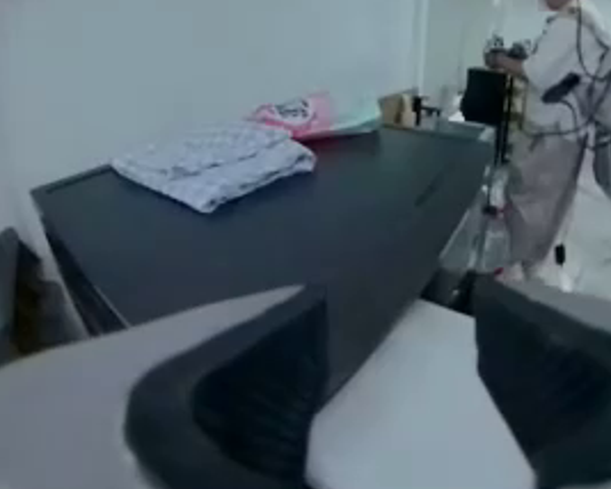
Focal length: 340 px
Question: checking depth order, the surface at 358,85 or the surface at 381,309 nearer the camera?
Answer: The surface at 381,309.

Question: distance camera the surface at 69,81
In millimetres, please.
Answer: 617 millimeters.

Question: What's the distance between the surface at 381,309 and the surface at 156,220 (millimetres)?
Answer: 261 millimeters.

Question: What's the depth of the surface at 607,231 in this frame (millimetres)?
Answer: 2030 millimeters.

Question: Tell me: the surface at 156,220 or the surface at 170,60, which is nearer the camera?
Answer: The surface at 156,220.

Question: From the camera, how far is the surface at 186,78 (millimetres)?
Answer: 810 millimeters.

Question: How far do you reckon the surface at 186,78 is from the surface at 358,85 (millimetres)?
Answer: 859 millimeters.

